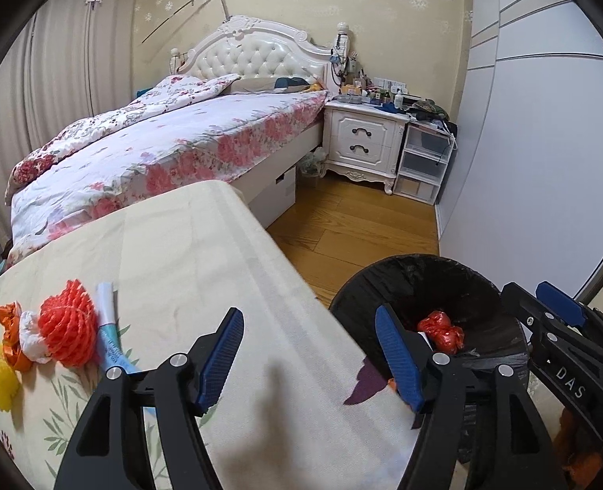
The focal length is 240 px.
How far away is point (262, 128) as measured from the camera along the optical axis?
86.0 centimetres

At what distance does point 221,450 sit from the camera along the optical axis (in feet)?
0.298

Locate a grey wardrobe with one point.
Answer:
(522,163)

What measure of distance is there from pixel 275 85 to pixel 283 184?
0.765 metres

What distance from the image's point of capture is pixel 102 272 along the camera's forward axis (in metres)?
0.182

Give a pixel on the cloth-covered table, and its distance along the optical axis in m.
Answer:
(188, 254), 0.204 m

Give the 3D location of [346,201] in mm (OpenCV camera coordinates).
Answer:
(281, -275, 1475)

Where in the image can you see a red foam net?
[67, 329]

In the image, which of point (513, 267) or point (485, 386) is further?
point (513, 267)

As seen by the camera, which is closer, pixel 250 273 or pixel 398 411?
pixel 398 411

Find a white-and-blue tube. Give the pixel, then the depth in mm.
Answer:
[111, 333], 130 mm

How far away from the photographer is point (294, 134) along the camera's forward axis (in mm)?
1103

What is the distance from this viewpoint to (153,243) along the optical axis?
214 mm

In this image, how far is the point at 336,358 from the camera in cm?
13.8

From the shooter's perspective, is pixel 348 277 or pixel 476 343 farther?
pixel 348 277

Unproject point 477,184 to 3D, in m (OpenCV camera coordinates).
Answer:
(0.723, -0.256, 0.781)

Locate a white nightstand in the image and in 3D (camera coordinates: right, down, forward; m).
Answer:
(363,140), at (0.390, -0.673, 1.408)

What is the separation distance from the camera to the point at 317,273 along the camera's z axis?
3.382ft

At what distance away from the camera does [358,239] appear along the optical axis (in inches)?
47.37

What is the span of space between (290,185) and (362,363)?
1241mm

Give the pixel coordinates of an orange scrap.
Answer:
(10, 340)

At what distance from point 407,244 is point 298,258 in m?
0.582

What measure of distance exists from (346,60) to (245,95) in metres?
0.796
